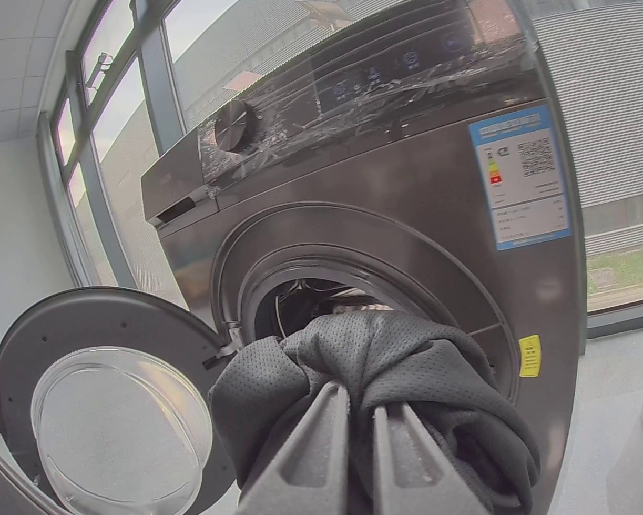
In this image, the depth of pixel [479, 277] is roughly 22 centimetres.
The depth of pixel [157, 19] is 115 centimetres.
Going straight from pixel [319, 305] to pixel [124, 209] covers 202 centimetres.
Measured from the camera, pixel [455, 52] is 16 centimetres away.
